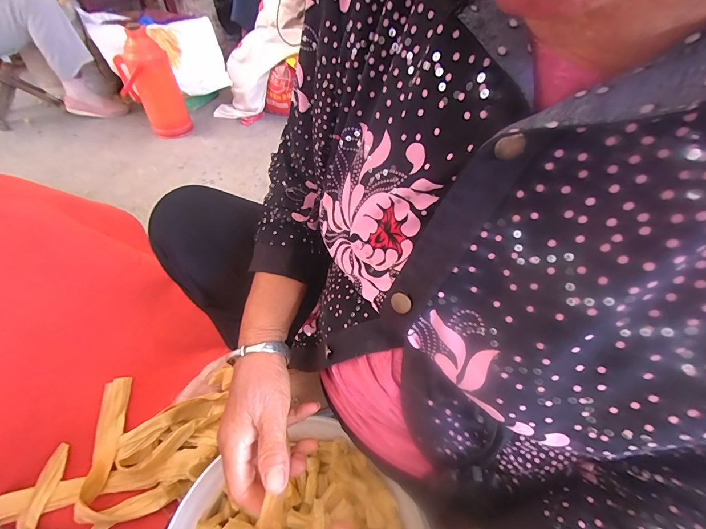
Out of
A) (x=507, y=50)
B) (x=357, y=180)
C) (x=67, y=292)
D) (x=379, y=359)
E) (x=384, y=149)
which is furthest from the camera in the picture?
(x=67, y=292)

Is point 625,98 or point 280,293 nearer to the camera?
point 625,98

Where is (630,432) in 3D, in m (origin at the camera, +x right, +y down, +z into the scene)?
(0.129, 0.079, 0.147)

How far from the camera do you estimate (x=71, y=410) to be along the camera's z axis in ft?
1.717

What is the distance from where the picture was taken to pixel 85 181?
1107mm

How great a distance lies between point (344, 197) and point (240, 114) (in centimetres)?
147.8

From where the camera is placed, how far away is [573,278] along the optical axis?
0.136m

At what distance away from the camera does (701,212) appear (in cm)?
10.6

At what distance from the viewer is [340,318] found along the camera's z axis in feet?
0.892

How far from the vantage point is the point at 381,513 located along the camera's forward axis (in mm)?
371

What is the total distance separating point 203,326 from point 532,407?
2.136ft

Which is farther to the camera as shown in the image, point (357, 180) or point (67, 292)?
point (67, 292)

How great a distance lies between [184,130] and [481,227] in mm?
1517

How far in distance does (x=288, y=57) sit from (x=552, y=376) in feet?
4.913

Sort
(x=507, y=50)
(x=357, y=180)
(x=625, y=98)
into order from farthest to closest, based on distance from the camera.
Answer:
(x=357, y=180), (x=507, y=50), (x=625, y=98)

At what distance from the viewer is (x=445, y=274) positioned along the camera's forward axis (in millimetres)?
167

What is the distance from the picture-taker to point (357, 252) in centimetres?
22.2

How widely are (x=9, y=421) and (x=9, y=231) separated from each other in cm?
31.9

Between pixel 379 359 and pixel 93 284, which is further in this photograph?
pixel 93 284

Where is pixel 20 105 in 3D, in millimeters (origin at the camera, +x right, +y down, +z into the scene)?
(-1456, -695, 1381)

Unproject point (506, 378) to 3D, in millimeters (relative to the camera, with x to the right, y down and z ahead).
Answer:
(80, 60, 165)

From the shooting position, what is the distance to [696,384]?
0.129m

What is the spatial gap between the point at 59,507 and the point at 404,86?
687 mm
